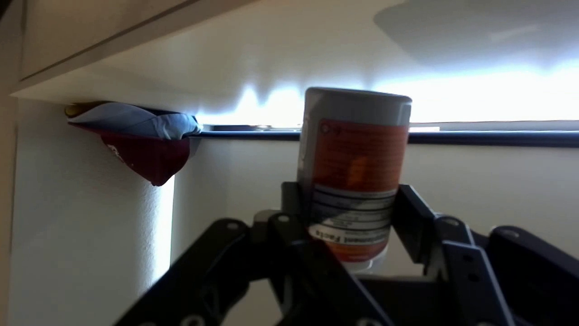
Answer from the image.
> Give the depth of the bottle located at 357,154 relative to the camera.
14.2 cm
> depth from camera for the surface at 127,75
40.6 cm
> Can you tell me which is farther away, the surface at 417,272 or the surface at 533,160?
the surface at 417,272
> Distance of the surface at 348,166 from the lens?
14.4 cm
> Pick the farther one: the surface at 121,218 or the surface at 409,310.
the surface at 121,218
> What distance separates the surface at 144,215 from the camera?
87.8 cm
